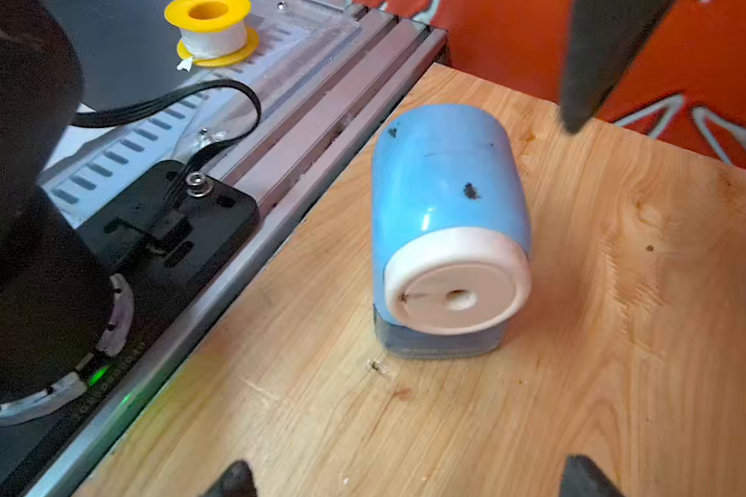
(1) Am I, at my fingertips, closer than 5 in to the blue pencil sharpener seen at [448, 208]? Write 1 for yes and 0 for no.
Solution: 1
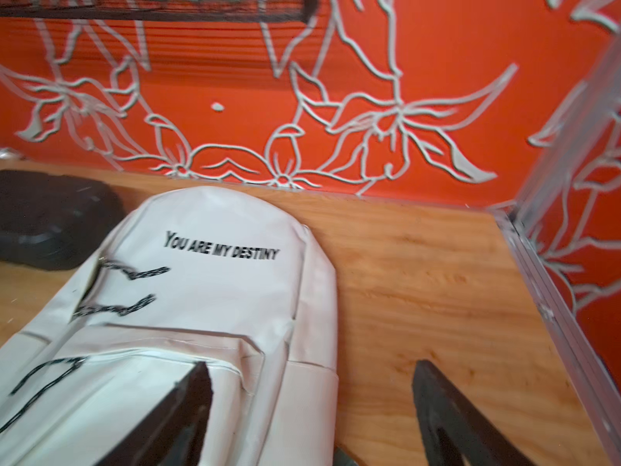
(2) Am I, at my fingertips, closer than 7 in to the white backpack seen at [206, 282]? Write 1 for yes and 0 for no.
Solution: 0
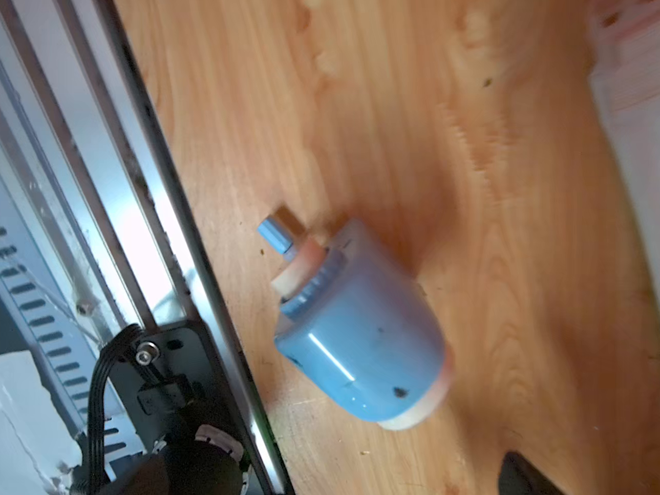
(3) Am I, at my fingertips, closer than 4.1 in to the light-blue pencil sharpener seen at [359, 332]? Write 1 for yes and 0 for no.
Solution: 1
